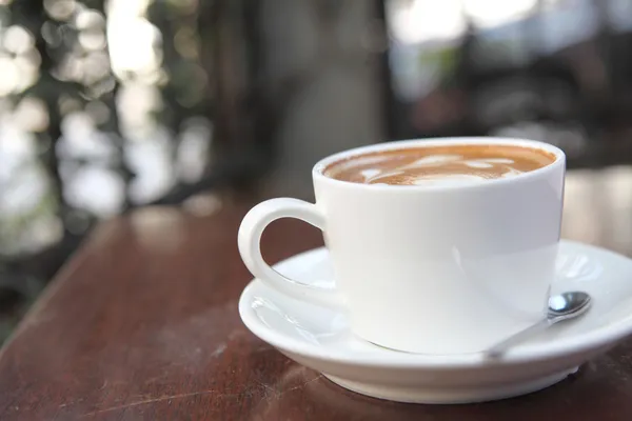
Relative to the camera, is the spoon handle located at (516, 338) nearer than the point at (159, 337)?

Yes

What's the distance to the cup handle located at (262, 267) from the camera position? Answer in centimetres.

39.5cm

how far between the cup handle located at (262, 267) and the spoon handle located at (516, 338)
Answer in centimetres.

9.2cm

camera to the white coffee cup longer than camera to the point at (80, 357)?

No

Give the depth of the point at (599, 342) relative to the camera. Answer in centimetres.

33.8cm

